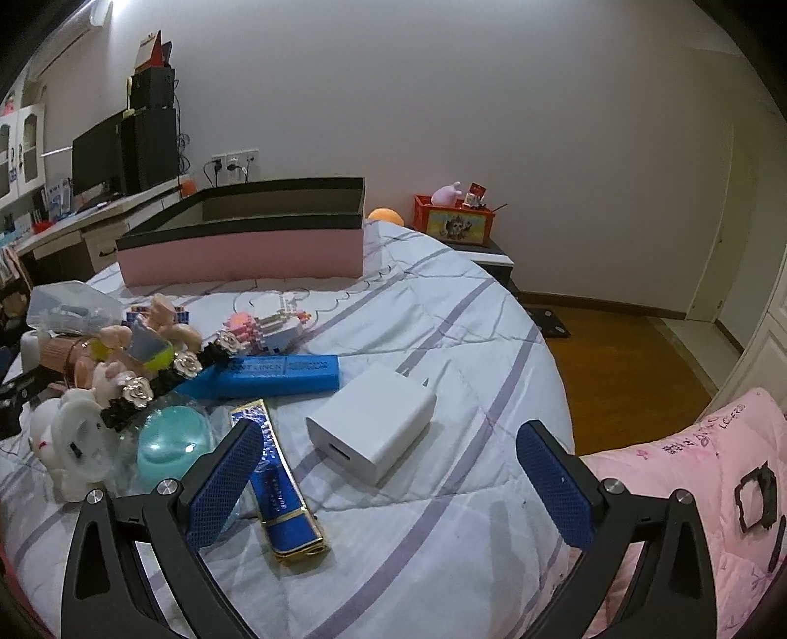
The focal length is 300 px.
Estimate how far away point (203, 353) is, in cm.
14.1
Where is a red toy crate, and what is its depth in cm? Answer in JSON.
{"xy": [460, 225], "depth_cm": 117.2}
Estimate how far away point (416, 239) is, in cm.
35.0
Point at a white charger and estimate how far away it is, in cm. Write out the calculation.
Position in the image: (370, 422)
Endpoints: (339, 390), (407, 447)
Span in the image = √((407 − 339)² + (447 − 390)²) = 89 px
True span ≈ 4.0 cm
Depth = focal length × true span / span in the image = 300 × 4.0 / 89 = 13.5 cm
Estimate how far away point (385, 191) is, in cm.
126.6
